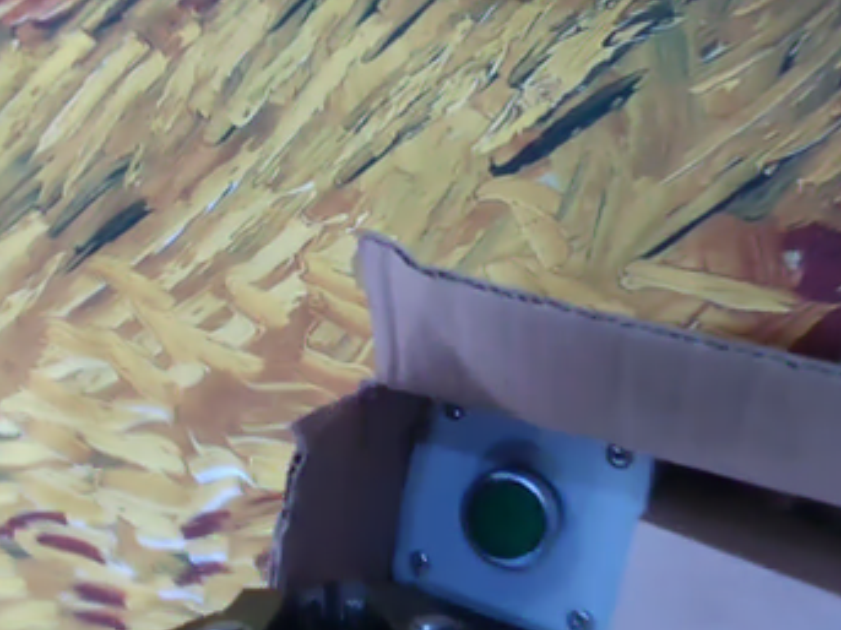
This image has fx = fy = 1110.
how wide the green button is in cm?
Approx. 2.8 centimetres.
